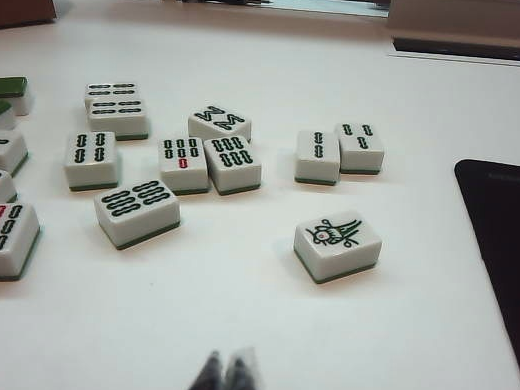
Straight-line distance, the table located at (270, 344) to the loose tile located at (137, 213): 11.2 centimeters.
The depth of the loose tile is 27.5 centimeters.
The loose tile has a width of 4.9 centimeters.
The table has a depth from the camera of 23.5 centimeters.
